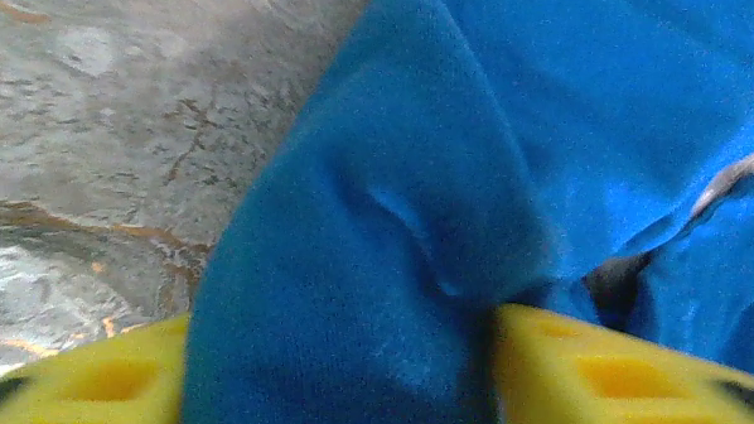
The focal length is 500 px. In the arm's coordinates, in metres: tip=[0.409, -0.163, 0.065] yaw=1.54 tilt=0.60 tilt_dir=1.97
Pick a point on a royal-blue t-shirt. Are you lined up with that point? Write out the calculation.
Royal-blue t-shirt: pixel (518, 95)
Going straight down, the gripper lands at: (368, 332)
Error right in the image: about 0.065 m
Error up in the image: about 0.038 m
Image right, in the arm's axes = (cos(yaw), sin(yaw)) = (cos(1.54), sin(1.54)) = (0.031, 1.000)
Image up, in the arm's axes = (-sin(yaw), cos(yaw)) = (-1.000, 0.031)
Move = error right * image right + error up * image up = 0.065 * (0.031, 1.000) + 0.038 * (-1.000, 0.031) = (-0.036, 0.066) m
New position = tip + move = (0.409, -0.163) + (-0.036, 0.066) = (0.373, -0.097) m
Distance to move = sqrt((-0.036)^2 + 0.066^2) = 0.075 m
Lined up (within 0.02 m)? 0.075 >= 0.02, so no
